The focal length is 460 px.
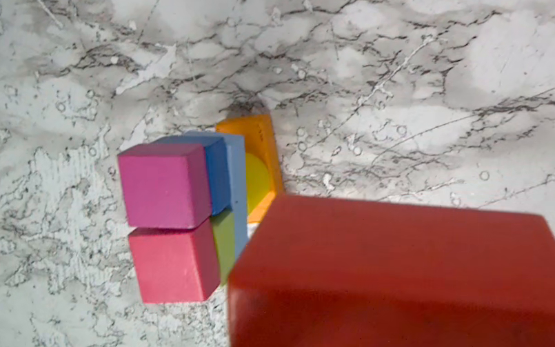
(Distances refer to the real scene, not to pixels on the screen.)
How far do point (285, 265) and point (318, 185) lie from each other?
20.3 cm

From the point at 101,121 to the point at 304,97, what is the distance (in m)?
0.129

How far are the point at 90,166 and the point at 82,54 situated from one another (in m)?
0.066

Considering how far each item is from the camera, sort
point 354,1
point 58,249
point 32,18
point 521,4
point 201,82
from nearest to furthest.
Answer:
1. point 521,4
2. point 354,1
3. point 201,82
4. point 32,18
5. point 58,249

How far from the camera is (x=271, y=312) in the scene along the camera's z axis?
8.1 cm

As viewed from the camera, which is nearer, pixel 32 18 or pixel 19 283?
pixel 32 18

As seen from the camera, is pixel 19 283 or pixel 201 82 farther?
pixel 19 283

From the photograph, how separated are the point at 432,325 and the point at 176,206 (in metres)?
0.148

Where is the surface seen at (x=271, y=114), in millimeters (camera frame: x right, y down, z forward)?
(-1, -33, 279)

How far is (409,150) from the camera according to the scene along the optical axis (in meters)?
0.257

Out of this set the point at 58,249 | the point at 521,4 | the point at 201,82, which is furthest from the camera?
the point at 58,249

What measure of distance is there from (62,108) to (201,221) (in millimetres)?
158

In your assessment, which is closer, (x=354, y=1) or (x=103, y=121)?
(x=354, y=1)

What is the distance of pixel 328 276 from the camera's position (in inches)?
3.13

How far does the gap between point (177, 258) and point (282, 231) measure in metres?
0.133

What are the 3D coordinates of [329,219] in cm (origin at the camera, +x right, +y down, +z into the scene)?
(1.1, 0.8, 9.4)

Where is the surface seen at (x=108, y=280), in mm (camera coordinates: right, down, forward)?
(-104, 64, 360)

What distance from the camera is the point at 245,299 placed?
82 mm

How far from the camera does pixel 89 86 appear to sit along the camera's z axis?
0.314m

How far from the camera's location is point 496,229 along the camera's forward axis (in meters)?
0.086

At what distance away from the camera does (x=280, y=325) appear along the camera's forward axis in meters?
0.082

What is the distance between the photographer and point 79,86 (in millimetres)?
317

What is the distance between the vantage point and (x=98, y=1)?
0.962ft
